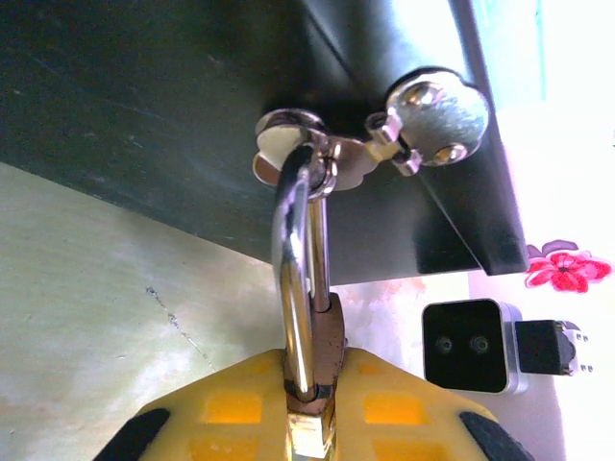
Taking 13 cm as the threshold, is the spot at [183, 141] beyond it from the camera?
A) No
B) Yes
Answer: A)
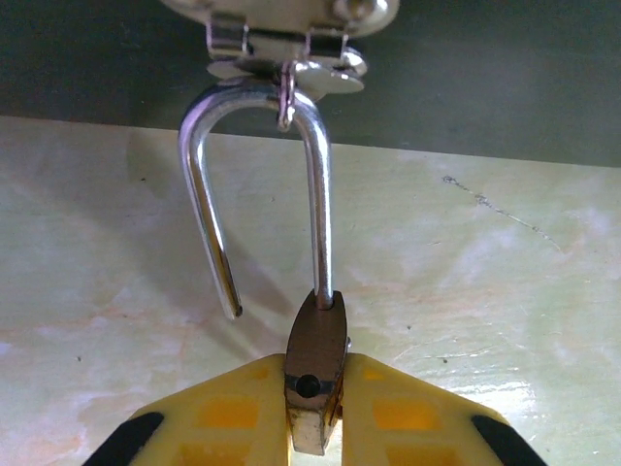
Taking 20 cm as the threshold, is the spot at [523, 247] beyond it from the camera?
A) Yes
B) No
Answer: B)
